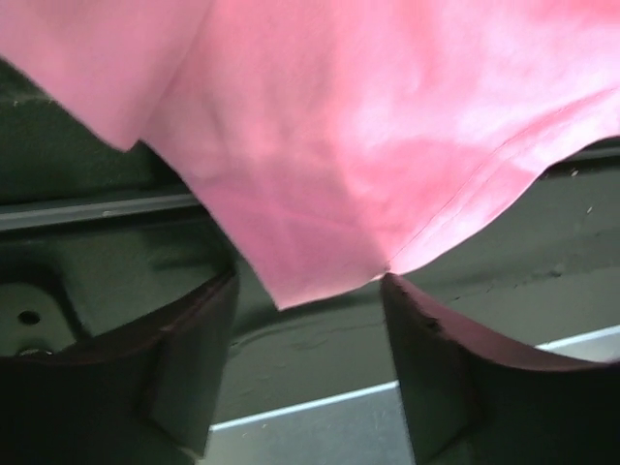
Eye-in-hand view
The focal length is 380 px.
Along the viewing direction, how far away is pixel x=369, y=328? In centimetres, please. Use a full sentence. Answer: The distance between the lens and pixel x=369, y=328 is 18.7 centimetres.
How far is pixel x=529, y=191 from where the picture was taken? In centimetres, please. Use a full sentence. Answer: From the look of it, pixel x=529, y=191 is 16.8 centimetres from the camera.
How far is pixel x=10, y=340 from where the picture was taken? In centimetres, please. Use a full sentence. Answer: The depth of pixel x=10, y=340 is 13.3 centimetres.
